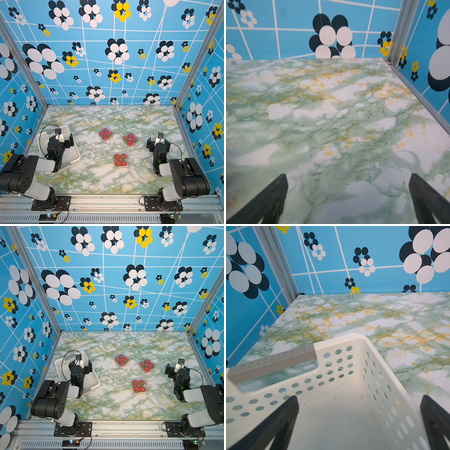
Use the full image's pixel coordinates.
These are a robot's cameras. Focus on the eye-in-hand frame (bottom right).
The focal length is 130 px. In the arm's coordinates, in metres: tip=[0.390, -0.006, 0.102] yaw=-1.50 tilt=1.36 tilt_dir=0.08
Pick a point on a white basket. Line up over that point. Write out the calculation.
White basket: at (346, 339)
Where the gripper would land: (361, 438)
Error right in the picture ≈ -0.014 m
Error up in the picture ≈ 0.077 m
Picture right, in the arm's axes = (cos(yaw), sin(yaw)) = (cos(-1.50), sin(-1.50)) = (0.071, -0.997)
Picture up, in the arm's axes = (-sin(yaw), cos(yaw)) = (0.997, 0.071)
Move = error right × picture right + error up × picture up = -0.014 × (0.071, -0.997) + 0.077 × (0.997, 0.071) = (0.076, 0.019) m
Target = tip + move = (0.390, -0.006) + (0.076, 0.019) = (0.466, 0.013) m
Length of the move = √(0.076² + 0.019²) = 0.078 m
Lined up before moving (within 0.02 m)? 0.078 ≥ 0.02, so no
